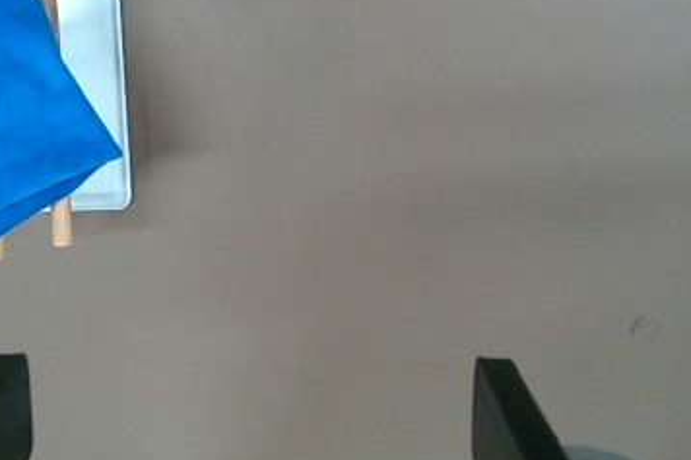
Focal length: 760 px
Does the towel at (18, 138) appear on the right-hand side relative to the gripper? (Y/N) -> N.
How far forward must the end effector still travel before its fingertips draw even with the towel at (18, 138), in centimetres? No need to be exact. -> Roughly 34 cm.
